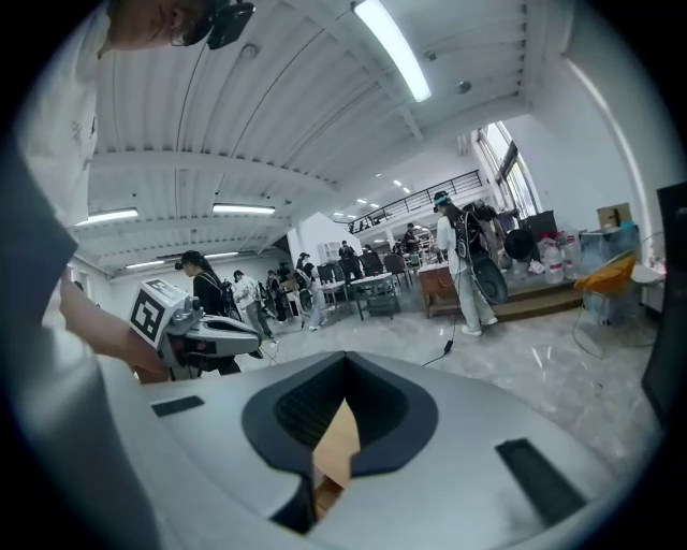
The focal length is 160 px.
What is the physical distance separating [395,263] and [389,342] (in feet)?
6.033

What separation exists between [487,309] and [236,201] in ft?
14.581

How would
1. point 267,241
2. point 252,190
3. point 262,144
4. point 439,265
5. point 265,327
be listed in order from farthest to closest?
point 267,241 > point 265,327 > point 252,190 > point 439,265 > point 262,144

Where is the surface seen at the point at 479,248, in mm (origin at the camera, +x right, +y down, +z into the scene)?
(1359, -164, 1315)

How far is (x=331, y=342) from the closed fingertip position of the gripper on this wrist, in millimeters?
2658

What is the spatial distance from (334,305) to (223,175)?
3605 mm

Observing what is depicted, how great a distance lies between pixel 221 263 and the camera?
4.226 meters

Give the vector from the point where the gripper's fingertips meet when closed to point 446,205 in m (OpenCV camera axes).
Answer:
(1.099, -0.685, 1.371)

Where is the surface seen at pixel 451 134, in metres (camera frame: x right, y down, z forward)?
(1.753, -2.113, 1.865)

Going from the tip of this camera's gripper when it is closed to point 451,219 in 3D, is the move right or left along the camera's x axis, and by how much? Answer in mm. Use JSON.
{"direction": "right", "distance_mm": 1112}

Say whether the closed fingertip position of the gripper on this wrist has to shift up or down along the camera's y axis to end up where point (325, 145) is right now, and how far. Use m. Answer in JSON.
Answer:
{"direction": "up", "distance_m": 1.925}

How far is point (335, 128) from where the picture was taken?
1851 mm

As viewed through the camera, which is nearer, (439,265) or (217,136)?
(217,136)

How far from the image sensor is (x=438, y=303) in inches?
96.66

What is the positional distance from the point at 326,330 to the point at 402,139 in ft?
12.601

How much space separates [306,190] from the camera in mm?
3293

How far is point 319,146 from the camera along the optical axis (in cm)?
215.4

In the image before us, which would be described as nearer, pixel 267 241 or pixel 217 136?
pixel 217 136

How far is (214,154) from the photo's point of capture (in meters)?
1.560

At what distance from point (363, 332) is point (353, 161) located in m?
3.142

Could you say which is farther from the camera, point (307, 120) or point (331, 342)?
point (331, 342)

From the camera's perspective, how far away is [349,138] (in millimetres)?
2102

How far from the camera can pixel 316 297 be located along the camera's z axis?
11.452 feet

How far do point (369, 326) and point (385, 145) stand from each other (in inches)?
129.60

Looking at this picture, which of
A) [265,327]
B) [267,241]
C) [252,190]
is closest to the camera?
[252,190]

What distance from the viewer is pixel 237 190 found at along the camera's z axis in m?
2.493

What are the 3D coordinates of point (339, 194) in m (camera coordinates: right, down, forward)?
(-0.077, -1.568, 3.409)
